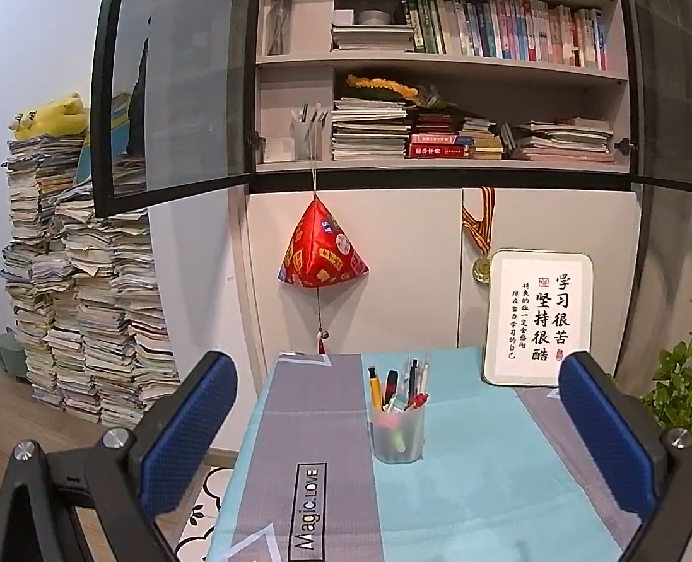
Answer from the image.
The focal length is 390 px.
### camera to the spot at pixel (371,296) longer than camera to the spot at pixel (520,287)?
Yes.

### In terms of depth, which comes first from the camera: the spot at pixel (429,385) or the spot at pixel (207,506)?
The spot at pixel (429,385).

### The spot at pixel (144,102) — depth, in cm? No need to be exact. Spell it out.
Forty-eight centimetres.

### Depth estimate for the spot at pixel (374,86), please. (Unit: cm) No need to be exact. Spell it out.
Ninety-one centimetres.

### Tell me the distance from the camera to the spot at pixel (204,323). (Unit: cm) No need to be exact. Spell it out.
Ninety-six centimetres.

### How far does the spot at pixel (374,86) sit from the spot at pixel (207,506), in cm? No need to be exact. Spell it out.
One hundred twenty-six centimetres.

